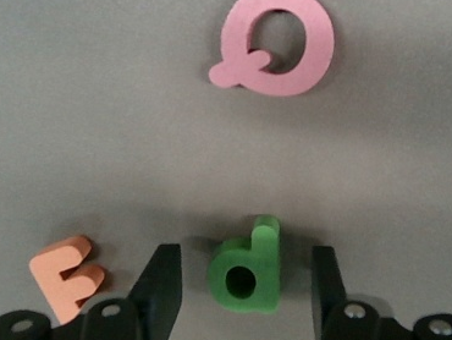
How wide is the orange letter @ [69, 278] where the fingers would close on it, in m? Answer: about 0.02 m
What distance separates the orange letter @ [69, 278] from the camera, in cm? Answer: about 16 cm
